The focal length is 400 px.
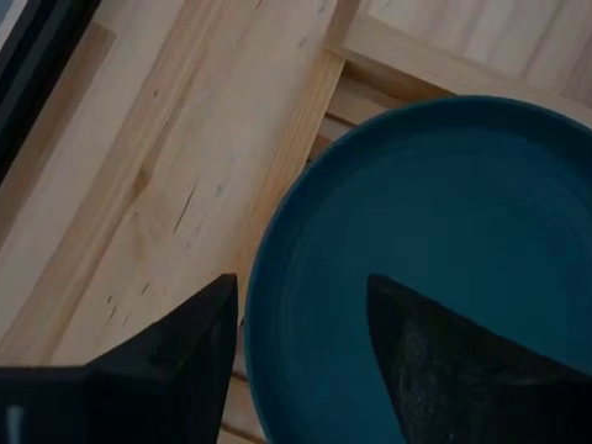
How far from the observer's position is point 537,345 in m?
0.20

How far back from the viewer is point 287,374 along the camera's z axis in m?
0.18

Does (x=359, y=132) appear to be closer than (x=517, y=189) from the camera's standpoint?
Yes

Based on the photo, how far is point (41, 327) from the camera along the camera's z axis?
0.659ft

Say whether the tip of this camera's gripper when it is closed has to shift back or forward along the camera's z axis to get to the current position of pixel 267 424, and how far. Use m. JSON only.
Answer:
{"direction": "forward", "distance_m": 0.057}

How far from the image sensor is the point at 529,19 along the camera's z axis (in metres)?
0.23

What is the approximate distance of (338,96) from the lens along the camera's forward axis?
211mm

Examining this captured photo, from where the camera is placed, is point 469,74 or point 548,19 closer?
point 469,74

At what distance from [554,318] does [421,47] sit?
14.9 centimetres

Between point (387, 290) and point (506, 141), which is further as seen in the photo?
point (506, 141)

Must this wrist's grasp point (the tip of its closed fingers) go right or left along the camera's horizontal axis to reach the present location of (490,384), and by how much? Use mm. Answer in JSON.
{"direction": "right", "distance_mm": 24}

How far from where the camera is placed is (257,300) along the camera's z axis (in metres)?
0.17

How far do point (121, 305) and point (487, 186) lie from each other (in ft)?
0.64

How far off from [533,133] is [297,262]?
0.13m

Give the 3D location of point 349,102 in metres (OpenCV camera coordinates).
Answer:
(0.028, -0.062, 0.212)

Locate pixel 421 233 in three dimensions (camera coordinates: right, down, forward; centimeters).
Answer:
(6.0, 0.6, 19.7)

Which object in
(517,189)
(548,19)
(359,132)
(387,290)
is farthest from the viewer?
(548,19)

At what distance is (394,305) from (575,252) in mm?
161

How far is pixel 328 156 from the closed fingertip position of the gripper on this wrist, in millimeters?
83

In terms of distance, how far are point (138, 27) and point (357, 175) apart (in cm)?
14.3

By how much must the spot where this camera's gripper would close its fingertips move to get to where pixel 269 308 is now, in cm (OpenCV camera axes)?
(-1.6, 1.9, 6.9)

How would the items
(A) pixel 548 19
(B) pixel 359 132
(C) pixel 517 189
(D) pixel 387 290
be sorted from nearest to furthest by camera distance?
1. (D) pixel 387 290
2. (B) pixel 359 132
3. (C) pixel 517 189
4. (A) pixel 548 19

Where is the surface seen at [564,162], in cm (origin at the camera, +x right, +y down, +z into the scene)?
(12.7, -2.8, 19.6)

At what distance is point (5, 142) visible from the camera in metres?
0.20

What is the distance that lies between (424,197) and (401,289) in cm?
10.9

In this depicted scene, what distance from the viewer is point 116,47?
210 mm

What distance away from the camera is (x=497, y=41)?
225 millimetres
